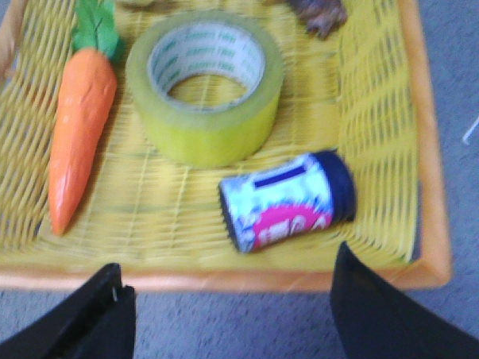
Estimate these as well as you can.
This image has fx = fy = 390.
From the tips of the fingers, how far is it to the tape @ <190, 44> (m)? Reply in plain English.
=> I estimate 0.237 meters.
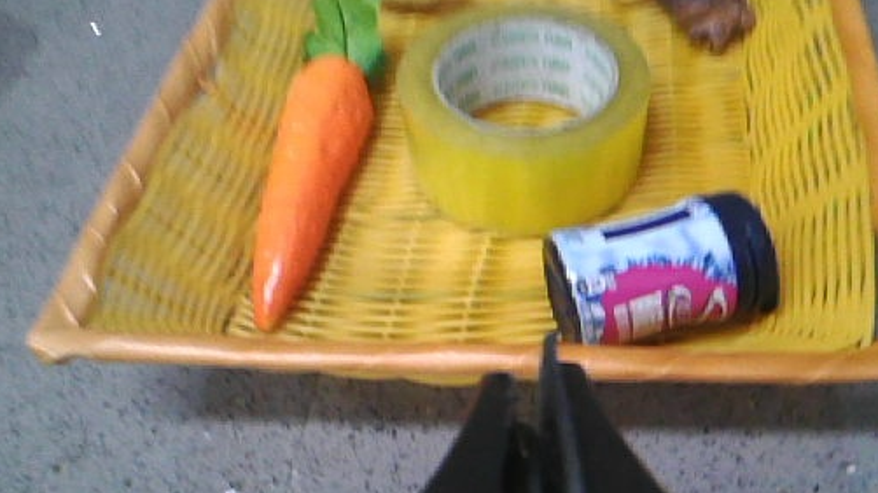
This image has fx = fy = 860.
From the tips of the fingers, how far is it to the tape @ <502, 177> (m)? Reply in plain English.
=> I estimate 0.233 meters.
